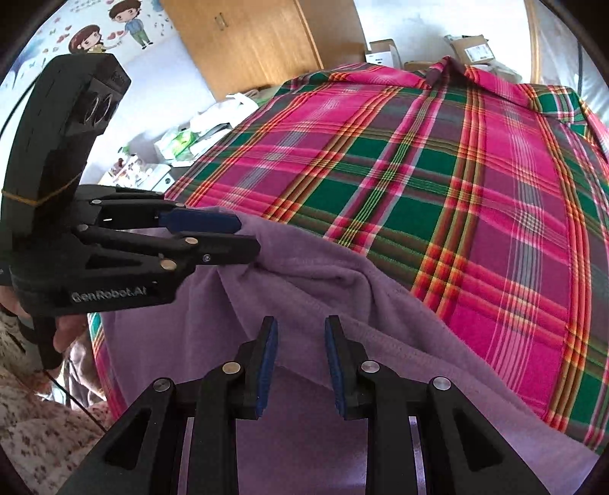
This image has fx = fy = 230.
Of the point at (206,412) and the point at (127,315), nearest the camera position is the point at (206,412).
Of the point at (489,322) and the point at (271,172), the shallower in depth is the point at (489,322).
In the real scene, the point at (489,322) and the point at (127,315) are separated by 30.4 centimetres, point to point.
The point at (311,294) sits 13.9 centimetres from the camera.
The depth offset of the point at (286,130) relative to the point at (208,293) is 14.0 centimetres.
A straight line from the point at (208,293) to the point at (286,130) would be 25.3 centimetres long.
The vector from the point at (271,172) to the point at (206,412) has a length of 24.1 centimetres.
